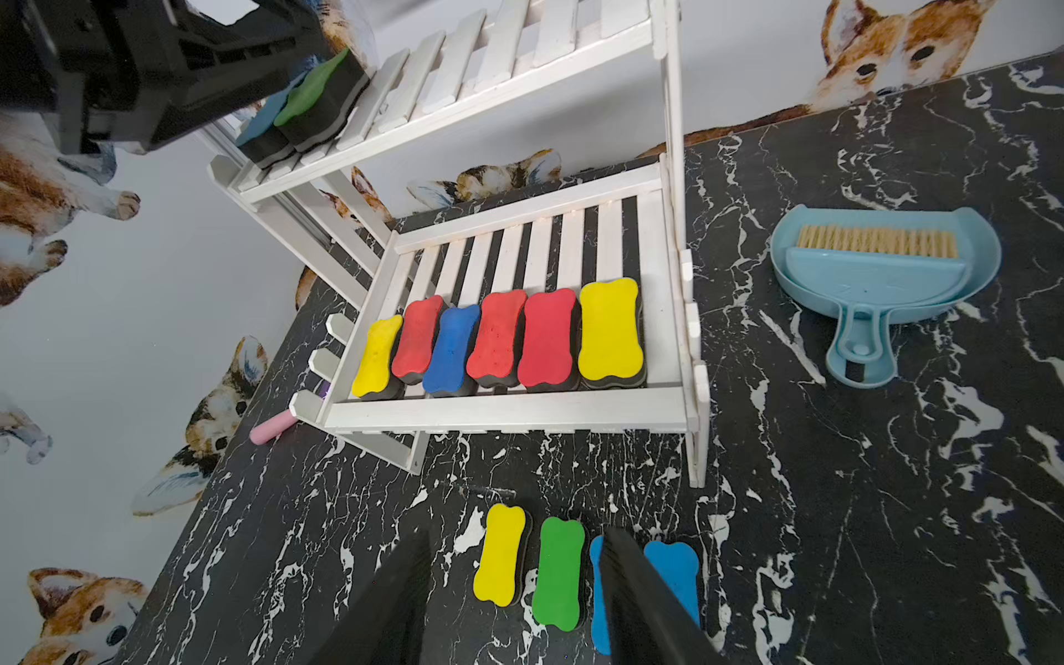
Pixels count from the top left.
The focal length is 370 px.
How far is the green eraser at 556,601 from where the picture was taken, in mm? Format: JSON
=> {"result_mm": 288}
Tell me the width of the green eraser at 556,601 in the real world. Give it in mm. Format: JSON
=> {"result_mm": 33}
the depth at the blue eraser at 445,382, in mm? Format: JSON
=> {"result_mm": 267}
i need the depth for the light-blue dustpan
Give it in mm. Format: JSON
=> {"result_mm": 308}
